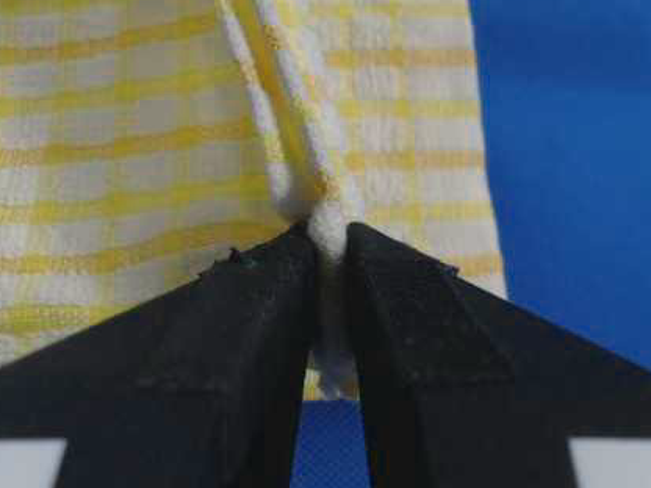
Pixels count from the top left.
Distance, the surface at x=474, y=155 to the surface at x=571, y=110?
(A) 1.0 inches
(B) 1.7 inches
B
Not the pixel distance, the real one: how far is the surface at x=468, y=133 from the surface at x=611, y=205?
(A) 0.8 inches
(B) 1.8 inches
B
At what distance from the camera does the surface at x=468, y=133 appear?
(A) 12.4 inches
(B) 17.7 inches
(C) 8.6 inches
C
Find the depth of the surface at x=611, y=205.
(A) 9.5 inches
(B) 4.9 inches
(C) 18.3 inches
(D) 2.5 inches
A
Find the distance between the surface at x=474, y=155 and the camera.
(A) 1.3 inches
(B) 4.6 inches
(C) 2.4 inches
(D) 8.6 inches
D
